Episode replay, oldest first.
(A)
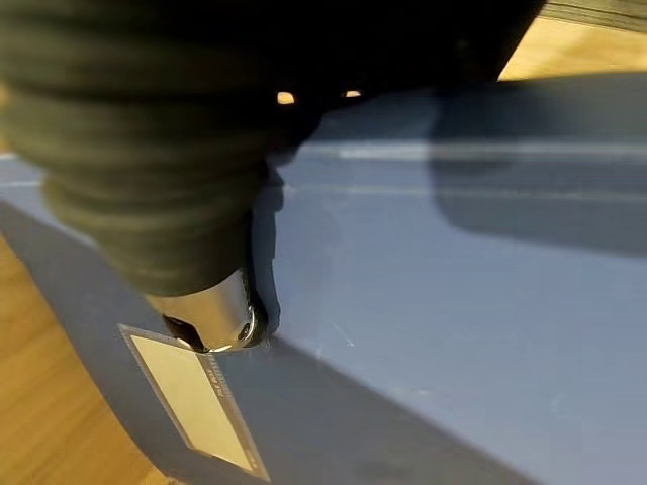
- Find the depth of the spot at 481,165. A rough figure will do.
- The camera is separated from the spot at 481,165 by 6 centimeters.
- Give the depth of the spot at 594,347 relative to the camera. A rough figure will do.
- The spot at 594,347 lies at roughly 7 centimeters from the camera.
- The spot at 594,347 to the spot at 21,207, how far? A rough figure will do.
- The straight-line distance between the spot at 594,347 and the spot at 21,207 is 19 centimeters.
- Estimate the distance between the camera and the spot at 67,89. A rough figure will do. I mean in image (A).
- The range from the camera to the spot at 67,89 is 6 centimeters.
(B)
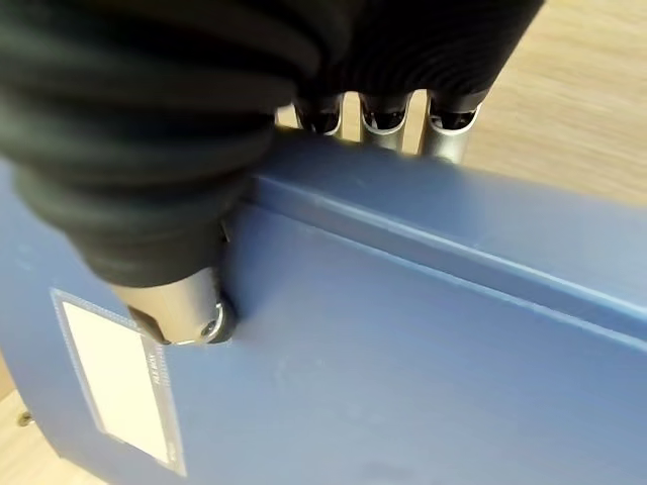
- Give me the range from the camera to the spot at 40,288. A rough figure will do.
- The depth of the spot at 40,288 is 13 centimeters.
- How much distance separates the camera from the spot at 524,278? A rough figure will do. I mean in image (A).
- The spot at 524,278 lies at roughly 7 centimeters from the camera.
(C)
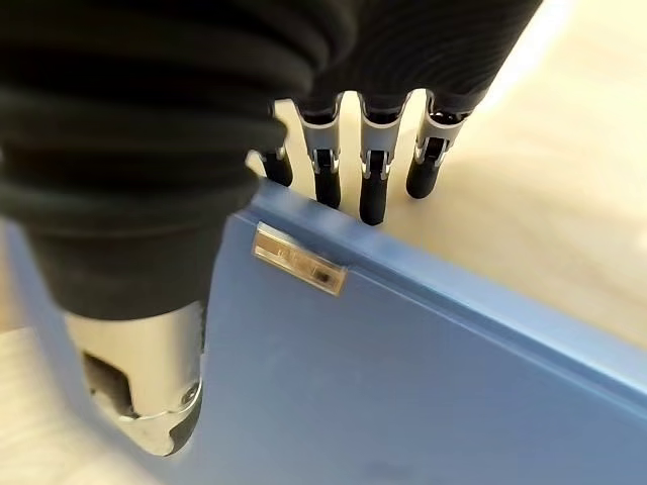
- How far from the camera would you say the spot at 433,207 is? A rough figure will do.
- Measured from the camera, the spot at 433,207 is 20 centimeters away.
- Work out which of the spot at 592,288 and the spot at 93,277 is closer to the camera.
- Of the spot at 592,288 and the spot at 93,277, nearest the camera position is the spot at 93,277.
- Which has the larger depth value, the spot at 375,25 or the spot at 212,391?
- Between the spot at 212,391 and the spot at 375,25, the one that lies farther from the camera is the spot at 212,391.
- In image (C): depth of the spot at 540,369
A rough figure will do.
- Looking through the camera, the spot at 540,369 is about 12 centimeters away.
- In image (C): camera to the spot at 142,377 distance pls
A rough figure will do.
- In camera coordinates, the spot at 142,377 has a depth of 7 centimeters.
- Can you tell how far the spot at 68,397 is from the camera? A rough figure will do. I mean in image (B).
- In camera coordinates, the spot at 68,397 has a depth of 17 centimeters.
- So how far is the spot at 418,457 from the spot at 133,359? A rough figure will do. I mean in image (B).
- Taking depth into account, the spot at 418,457 and the spot at 133,359 are 12 centimeters apart.
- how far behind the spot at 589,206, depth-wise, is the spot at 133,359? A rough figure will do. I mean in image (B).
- The distance from the camera to the spot at 133,359 exceeds that to the spot at 589,206 by 4 centimeters.
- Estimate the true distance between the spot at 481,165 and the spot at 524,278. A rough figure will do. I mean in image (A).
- distance from the spot at 481,165 to the spot at 524,278 is roughly 3 centimeters
